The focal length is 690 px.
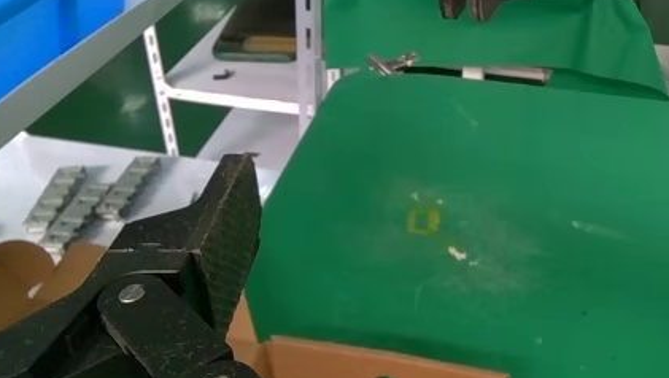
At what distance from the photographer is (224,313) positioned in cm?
13.7

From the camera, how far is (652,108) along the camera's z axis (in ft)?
2.679

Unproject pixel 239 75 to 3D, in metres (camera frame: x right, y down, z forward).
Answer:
(-0.231, -0.284, 1.743)

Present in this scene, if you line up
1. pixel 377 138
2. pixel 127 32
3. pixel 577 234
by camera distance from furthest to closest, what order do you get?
1. pixel 377 138
2. pixel 577 234
3. pixel 127 32

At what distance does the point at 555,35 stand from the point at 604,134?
0.594m

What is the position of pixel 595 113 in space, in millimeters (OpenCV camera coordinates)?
(320, -92, 812)

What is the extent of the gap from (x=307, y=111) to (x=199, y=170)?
0.164 metres

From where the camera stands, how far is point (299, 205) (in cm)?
70.2

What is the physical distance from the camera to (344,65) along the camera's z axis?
144.9 centimetres

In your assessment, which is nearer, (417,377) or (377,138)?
(417,377)

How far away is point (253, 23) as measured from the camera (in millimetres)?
1925

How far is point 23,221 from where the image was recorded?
2.868 feet

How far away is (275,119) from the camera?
190.3 centimetres

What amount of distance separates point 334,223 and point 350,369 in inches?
7.78

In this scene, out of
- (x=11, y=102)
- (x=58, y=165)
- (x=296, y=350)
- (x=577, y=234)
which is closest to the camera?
(x=11, y=102)

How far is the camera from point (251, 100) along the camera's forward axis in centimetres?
165.0

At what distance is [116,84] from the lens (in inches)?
90.79

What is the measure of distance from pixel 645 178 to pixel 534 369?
0.289 m

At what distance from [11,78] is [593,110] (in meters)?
0.668

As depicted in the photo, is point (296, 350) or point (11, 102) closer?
point (11, 102)

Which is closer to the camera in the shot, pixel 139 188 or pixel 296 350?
pixel 296 350

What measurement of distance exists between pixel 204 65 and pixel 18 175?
0.896m

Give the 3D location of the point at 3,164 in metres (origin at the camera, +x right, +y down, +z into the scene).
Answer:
(-0.425, -0.035, 0.962)
